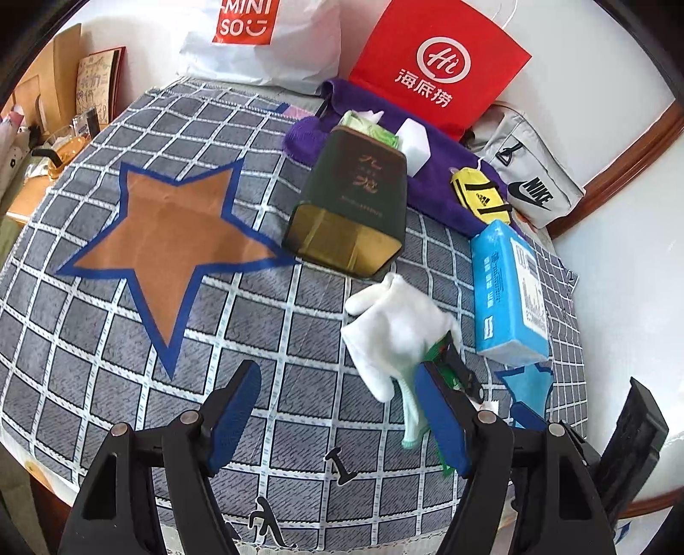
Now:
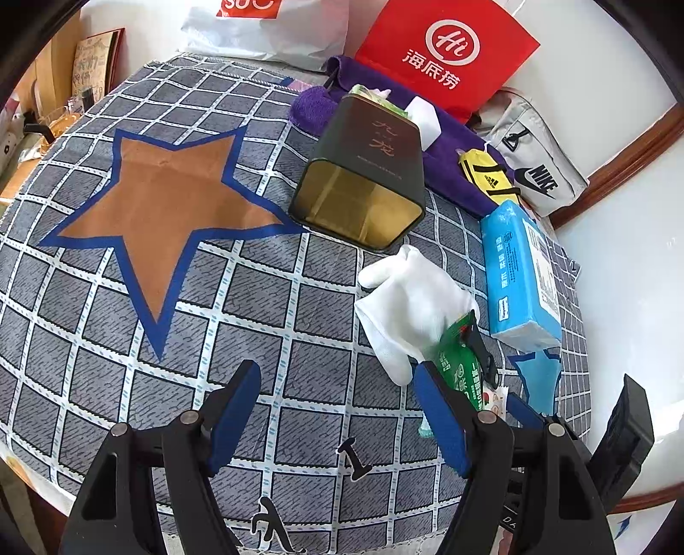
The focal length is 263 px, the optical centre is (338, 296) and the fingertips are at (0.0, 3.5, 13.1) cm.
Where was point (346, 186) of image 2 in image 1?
[331, 224]
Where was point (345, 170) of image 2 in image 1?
[329, 212]
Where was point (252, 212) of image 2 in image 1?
[250, 246]
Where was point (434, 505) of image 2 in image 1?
[418, 511]
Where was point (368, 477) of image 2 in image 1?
[353, 482]
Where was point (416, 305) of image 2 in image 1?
[397, 330]
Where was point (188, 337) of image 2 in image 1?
[195, 360]
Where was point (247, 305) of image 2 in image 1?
[245, 332]
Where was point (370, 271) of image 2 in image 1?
[356, 299]
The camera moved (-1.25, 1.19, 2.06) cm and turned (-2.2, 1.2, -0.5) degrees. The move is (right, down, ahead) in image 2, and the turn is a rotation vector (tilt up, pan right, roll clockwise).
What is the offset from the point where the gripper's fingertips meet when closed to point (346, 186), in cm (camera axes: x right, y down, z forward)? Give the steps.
Match in image 1: (331, 224)
Lens distortion: too large to triangulate
Depth by eye ≈ 14.7 cm
Right of the camera ≈ 0.5 cm
Down from the camera ≈ -6.6 cm
Offset = (right, down, depth) − fingertips = (0.5, -6.6, 14.7) − (0.0, 3.5, 13.1) = (0.5, -10.1, 1.6) cm
Between the fingers? no
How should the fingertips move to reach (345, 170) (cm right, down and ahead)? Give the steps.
Match in image 1: (329, 212)
Lens distortion: too large to triangulate
Depth by eye ≈ 13.7 cm
Right of the camera ≈ 0.4 cm
Down from the camera ≈ -7.2 cm
Offset = (right, down, depth) − fingertips = (0.4, -7.2, 13.7) − (0.0, 3.5, 13.1) = (0.4, -10.7, 0.6) cm
Between the fingers? no
